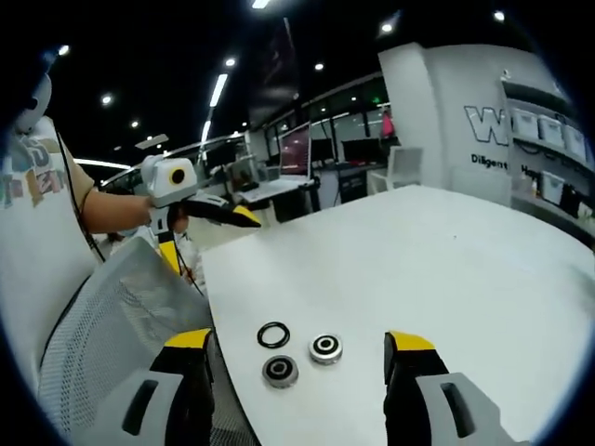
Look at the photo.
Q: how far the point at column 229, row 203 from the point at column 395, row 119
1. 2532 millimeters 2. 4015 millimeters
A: 1.
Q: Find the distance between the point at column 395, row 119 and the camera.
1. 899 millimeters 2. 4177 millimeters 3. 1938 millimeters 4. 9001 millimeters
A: 3.
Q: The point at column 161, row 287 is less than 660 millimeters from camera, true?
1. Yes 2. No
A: 1.
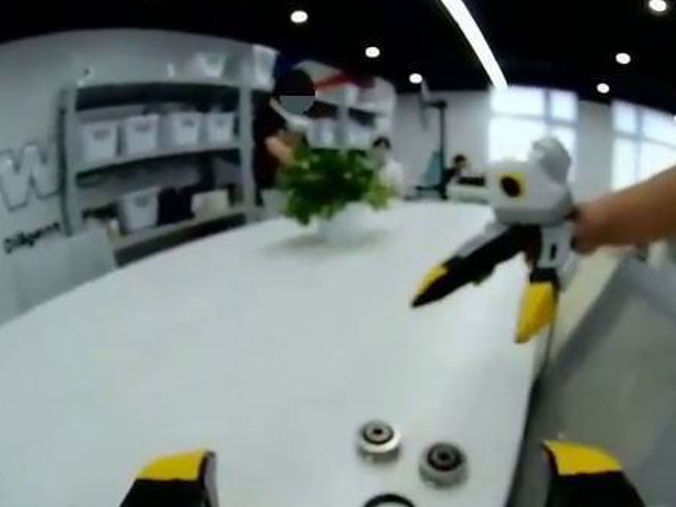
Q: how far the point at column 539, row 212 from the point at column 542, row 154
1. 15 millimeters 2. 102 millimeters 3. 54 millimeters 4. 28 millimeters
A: 3.
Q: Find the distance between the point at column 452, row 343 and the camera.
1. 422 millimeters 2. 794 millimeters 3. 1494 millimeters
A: 1.
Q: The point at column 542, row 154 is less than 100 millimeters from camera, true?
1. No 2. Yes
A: 1.
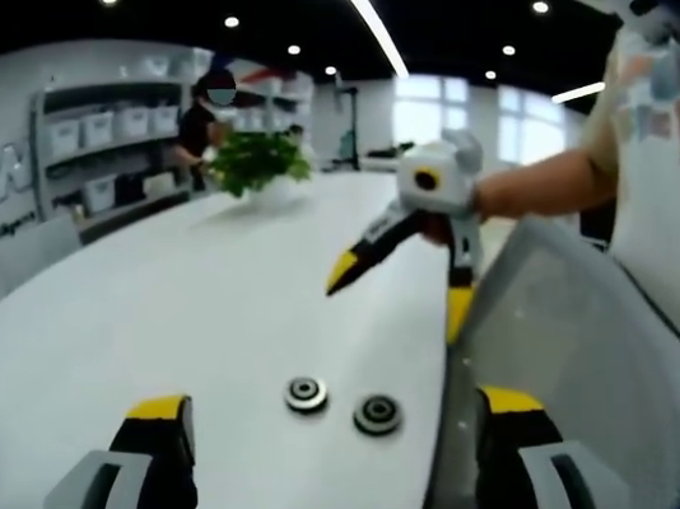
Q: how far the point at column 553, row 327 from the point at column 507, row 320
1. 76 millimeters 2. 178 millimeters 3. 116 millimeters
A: 1.
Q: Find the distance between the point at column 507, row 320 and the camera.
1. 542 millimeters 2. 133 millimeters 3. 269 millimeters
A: 3.
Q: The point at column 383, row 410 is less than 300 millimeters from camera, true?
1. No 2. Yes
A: 2.
